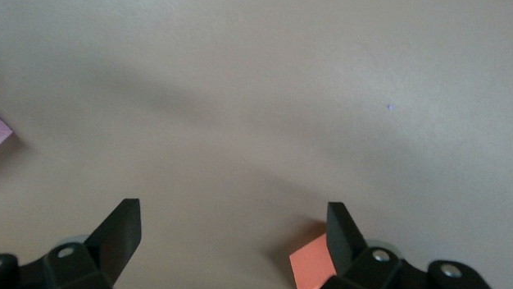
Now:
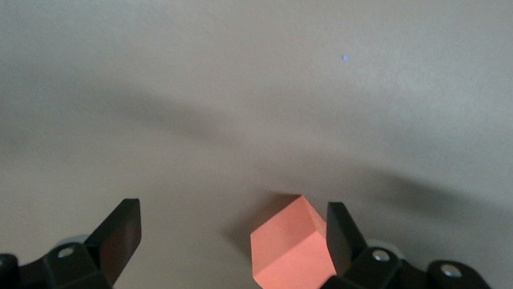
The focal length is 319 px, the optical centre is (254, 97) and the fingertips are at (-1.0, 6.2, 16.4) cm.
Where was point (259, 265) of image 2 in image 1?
[304, 287]
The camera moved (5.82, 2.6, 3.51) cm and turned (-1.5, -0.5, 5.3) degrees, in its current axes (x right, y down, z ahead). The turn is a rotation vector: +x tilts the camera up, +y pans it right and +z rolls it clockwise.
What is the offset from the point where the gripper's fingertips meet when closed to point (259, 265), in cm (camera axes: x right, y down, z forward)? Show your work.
In image 1: (304, 287)
Lens distortion: small
With the camera's turn undone = (304, 287) rotated by (1.5, 0.5, -5.3) degrees = (323, 271)
Parallax in x = 323 − 259 = 64 px
Pixels from centre = 323 − 254 = 69 px
Depth = (focal length × move right − pixels from centre × move ahead) / parallax = (319 × 5.82 − 69 × 3.51) / 64 = (1856.58 − 242.19) / 64 = 1614.39 / 64 = 25.2 cm
Right of the camera = (x − centre x) × depth / focal length = (259 − 254) × 25.2 / 319 = 0.4 cm
Down from the camera = (y − centre y) × depth / focal length = (265 − 97) × 25.2 / 319 = 13.3 cm
Offset = (right, down, depth) − fingertips = (0.4, 13.3, 25.2) − (-1.0, 6.2, 16.4) = (1.4, 7.1, 8.8) cm
Between the fingers? no
